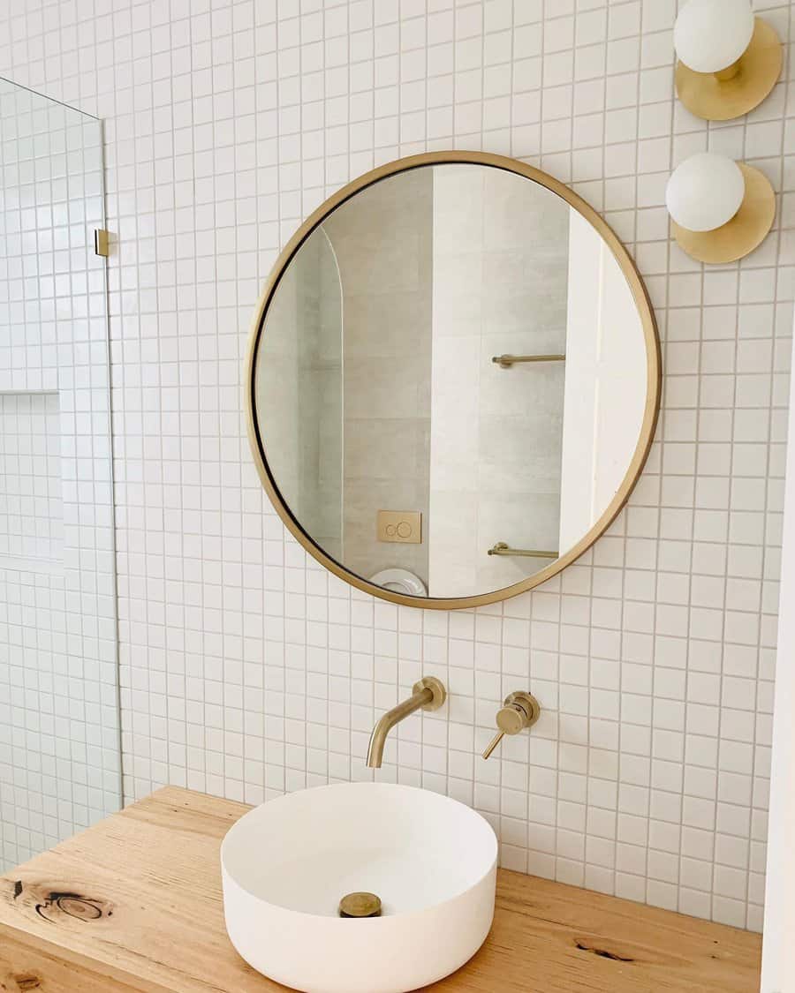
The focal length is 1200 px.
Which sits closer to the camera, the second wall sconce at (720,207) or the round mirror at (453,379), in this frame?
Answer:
The second wall sconce is the nearer one.
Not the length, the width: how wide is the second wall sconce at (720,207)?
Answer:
Just about 6.1 in.
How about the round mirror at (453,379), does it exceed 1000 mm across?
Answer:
No
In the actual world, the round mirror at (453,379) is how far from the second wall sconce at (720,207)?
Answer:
Around 19.4 in.
